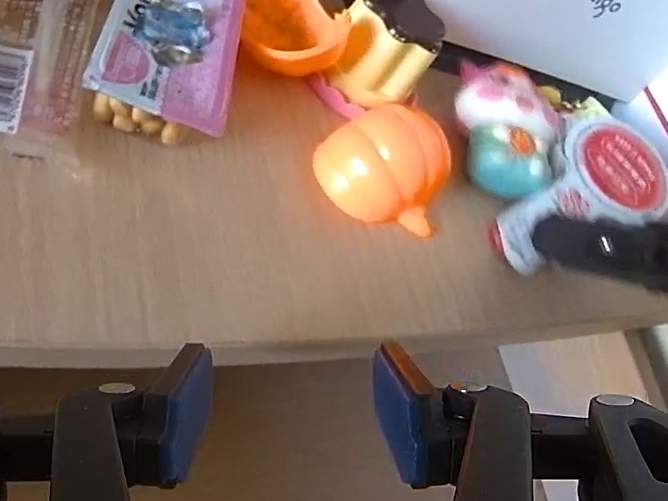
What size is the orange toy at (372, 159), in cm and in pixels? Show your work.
Actual size ≈ 5.0 cm
Opposite edges: (319, 145), (446, 180)
Size in the image = sqrt((446 - 319)^2 + (180 - 145)^2) = 132 px
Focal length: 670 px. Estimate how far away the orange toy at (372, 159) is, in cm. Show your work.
Depth = focal length * actual size / size in the image = 670 * 5.0 / 132 = 25.4 cm
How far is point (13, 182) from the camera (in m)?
0.181
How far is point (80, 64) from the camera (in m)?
0.209
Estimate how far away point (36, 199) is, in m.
0.182
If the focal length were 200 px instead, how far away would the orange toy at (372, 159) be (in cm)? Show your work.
Depth = focal length * actual size / size in the image = 200 * 5.0 / 132 = 7.6 cm
